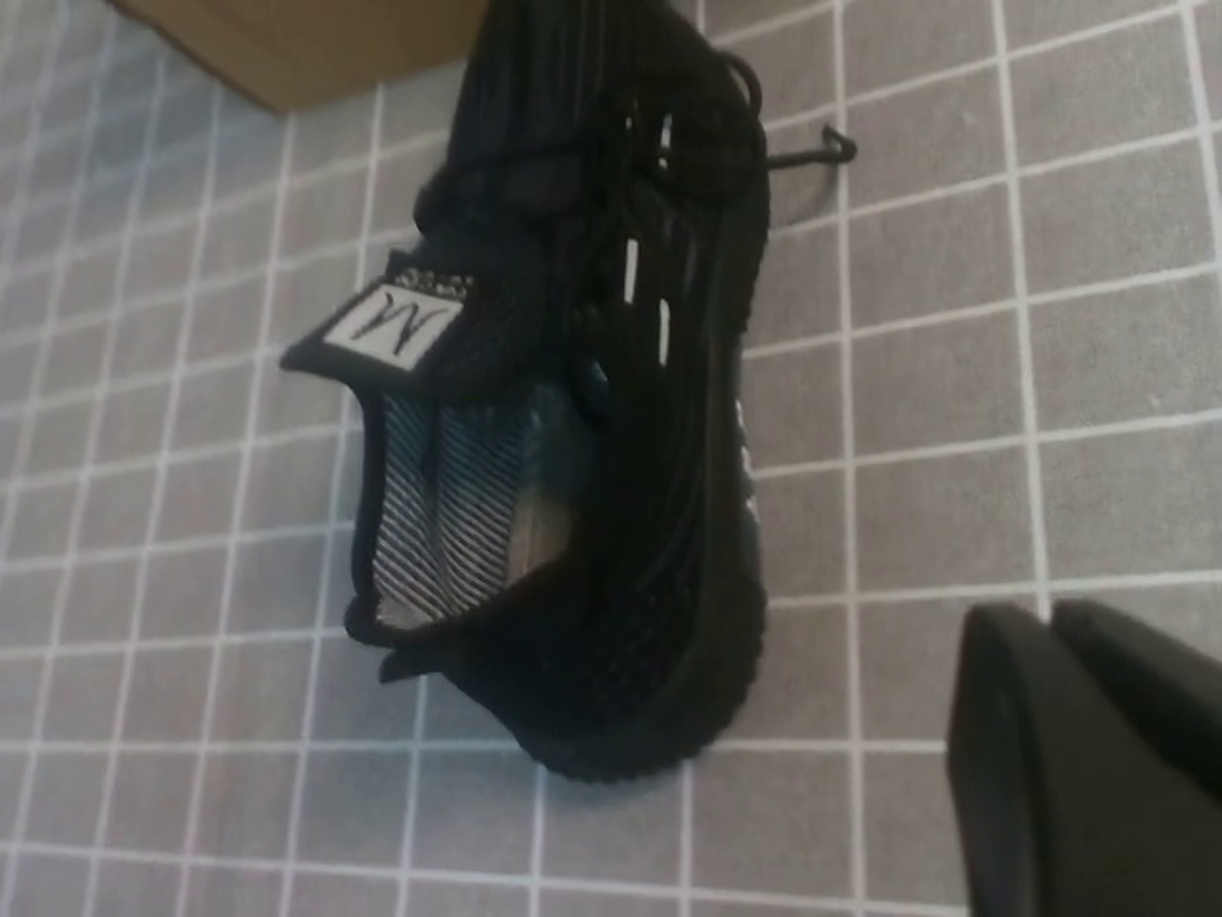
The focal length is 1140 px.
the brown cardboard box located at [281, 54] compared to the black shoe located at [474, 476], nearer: black shoe
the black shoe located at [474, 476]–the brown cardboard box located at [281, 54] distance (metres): 0.22
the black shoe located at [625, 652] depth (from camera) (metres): 0.29
